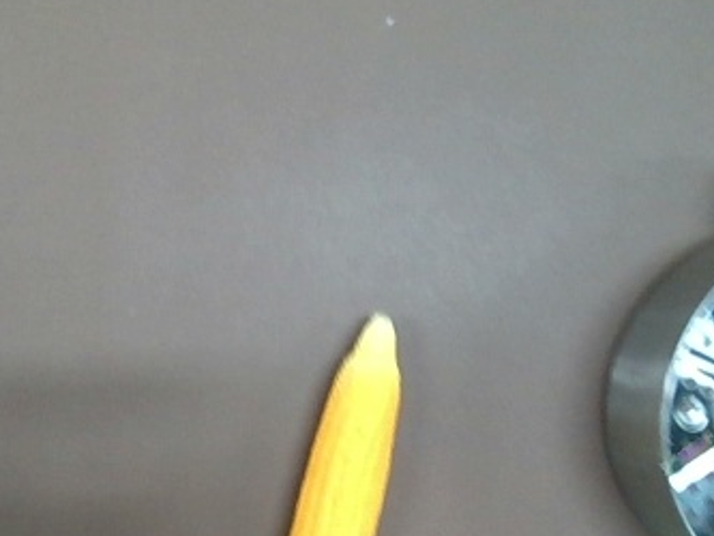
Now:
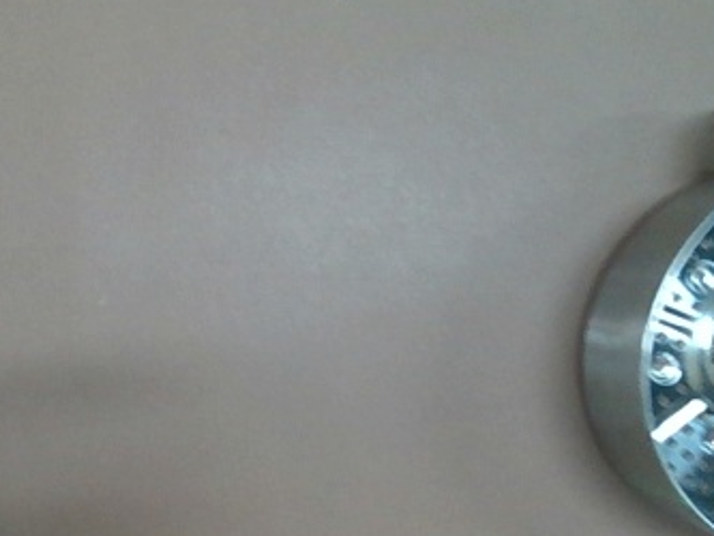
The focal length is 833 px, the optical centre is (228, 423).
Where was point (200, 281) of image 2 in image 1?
[229, 298]
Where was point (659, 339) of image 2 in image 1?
[686, 384]
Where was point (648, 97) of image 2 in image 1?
[689, 141]
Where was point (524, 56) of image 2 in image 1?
[564, 94]
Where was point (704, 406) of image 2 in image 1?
out of view
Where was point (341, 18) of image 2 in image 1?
[385, 48]
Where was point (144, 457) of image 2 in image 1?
[164, 466]
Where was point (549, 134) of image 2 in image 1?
[586, 172]
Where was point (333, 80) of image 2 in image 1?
[372, 108]
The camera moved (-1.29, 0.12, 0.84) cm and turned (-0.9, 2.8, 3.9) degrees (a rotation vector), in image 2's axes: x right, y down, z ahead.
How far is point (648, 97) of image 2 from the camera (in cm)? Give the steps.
In image 1: (689, 141)
Lens distortion: small
Corrected for the turn = (689, 141) rotated by (0.9, -2.8, -3.9) degrees = (620, 105)
Shift in x = 620 - 648 = -28 px
Pixels from centre = 620 - 228 = 392 px
Depth = (focal length * move right - pixels from centre * move ahead) / shift = (833 * (-1.29) - 392 * 0.84) / (-28) = (-1074.57 - 329.28) / (-28) = -1403.85 / (-28) = 50.1 cm
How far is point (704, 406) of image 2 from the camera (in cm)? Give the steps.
In image 1: out of view, so can't triangulate
Depth by eye ~ 53.7 cm
